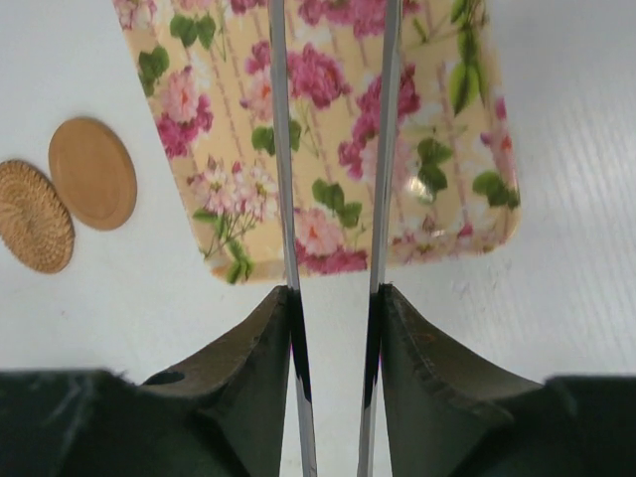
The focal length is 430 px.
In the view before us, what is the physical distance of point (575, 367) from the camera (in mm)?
237

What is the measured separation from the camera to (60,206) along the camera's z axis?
1.254 feet

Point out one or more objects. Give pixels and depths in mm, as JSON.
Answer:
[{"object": "floral tray", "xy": [218, 149], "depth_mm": 294}]

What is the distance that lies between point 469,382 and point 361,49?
20.7 cm

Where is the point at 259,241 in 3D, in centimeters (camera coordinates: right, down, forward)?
(-4.0, 0.3, 30.4)

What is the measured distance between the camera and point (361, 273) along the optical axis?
0.279m

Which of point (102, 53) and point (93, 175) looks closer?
point (102, 53)

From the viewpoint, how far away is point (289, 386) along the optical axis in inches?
13.19

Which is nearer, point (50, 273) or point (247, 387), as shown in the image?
point (247, 387)

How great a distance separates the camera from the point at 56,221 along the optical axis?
1.276ft

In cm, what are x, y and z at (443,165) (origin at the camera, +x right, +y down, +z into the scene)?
(6.9, -4.0, 23.3)

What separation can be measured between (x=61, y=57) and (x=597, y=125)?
14.36 inches

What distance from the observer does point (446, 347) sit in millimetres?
89

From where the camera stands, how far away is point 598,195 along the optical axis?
20.7cm

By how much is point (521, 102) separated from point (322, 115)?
108 mm

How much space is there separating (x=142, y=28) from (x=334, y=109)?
0.143 m

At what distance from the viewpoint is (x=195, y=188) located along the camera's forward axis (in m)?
0.308

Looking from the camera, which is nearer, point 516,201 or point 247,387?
point 247,387
